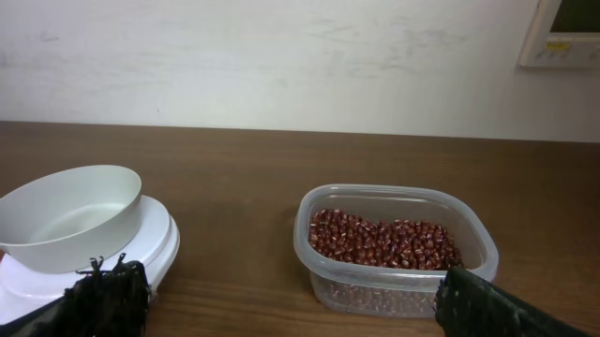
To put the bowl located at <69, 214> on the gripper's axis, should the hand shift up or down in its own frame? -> Down.
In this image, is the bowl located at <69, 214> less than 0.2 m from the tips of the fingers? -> No.
